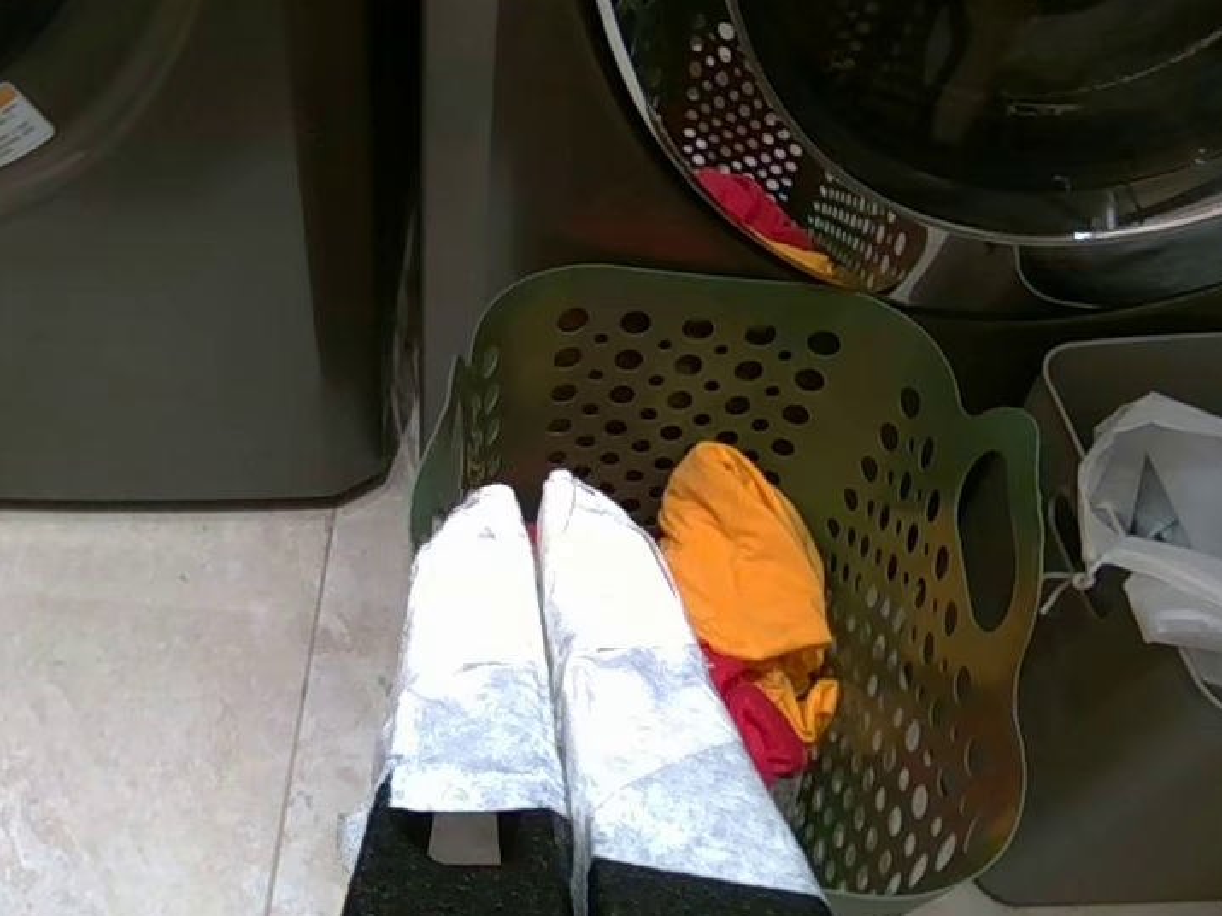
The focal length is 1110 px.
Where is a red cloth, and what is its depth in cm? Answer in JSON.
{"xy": [744, 200], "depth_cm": 62.3}
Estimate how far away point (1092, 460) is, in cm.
57.0
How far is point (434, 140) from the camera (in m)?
0.647
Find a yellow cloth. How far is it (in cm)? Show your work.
Position in the image: (744, 554)
Edge pixels: (699, 444), (814, 740)
Apparent size = sqrt((814 - 699)**2 + (740 - 444)**2) = 318 px
True size ~ 21.0 cm
Distance from the camera = focal length * true size / apparent size = 1110 * 21.0 / 318 = 73.3 cm
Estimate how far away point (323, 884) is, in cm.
77.3
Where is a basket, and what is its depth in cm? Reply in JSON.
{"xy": [629, 363], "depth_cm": 71.5}
